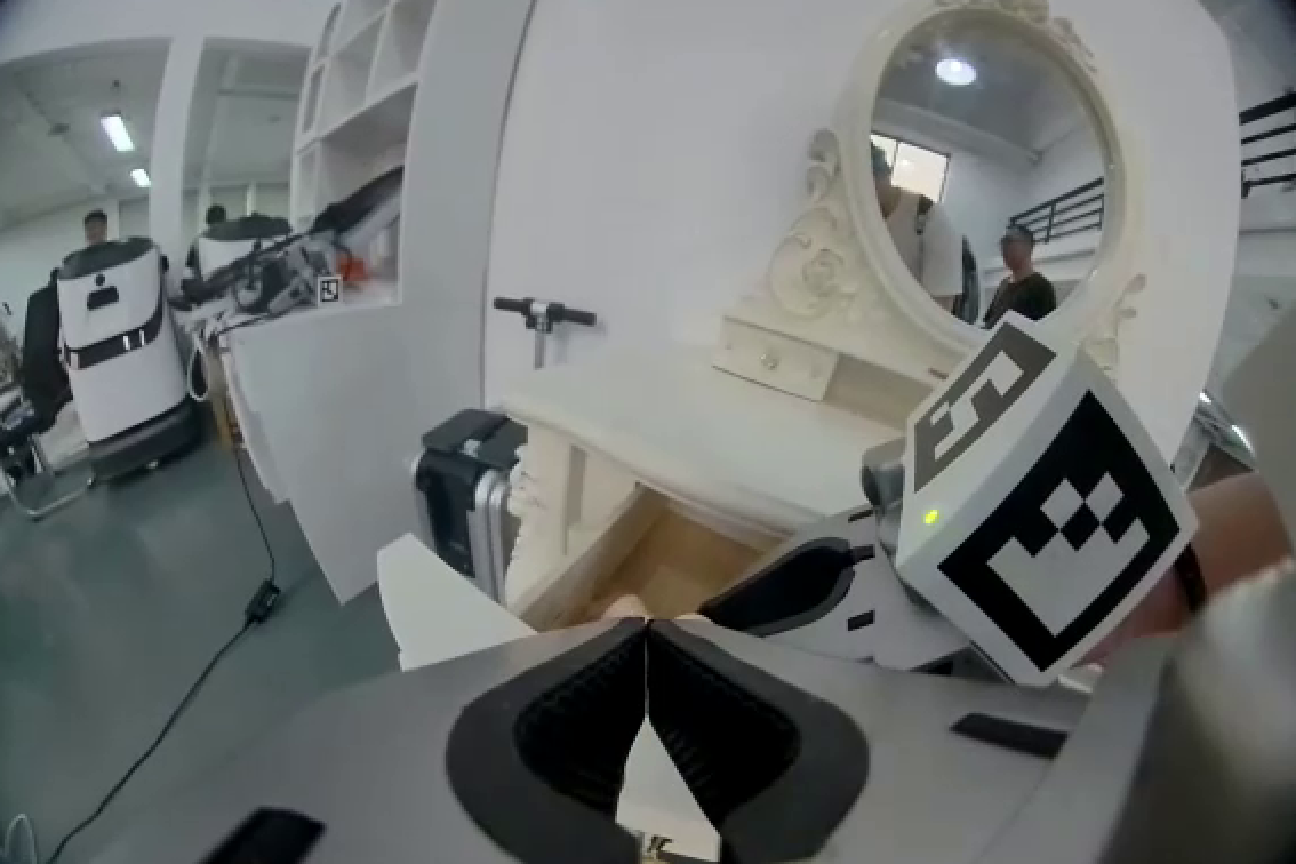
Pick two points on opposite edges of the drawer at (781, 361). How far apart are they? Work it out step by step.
Real span: about 16.4 cm
Endpoints: (722, 342), (830, 378)
Span in the image = sqrt((830 - 722)^2 + (378 - 342)^2) = 114 px
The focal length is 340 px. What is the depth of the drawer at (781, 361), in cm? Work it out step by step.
Distance from the camera = focal length * real span / span in the image = 340 * 16.4 / 114 = 48.9 cm
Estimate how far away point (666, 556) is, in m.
0.342
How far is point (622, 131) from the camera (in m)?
0.546
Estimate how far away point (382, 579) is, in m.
0.162
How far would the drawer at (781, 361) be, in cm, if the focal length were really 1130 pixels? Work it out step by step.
Distance from the camera = focal length * real span / span in the image = 1130 * 16.4 / 114 = 162.6 cm
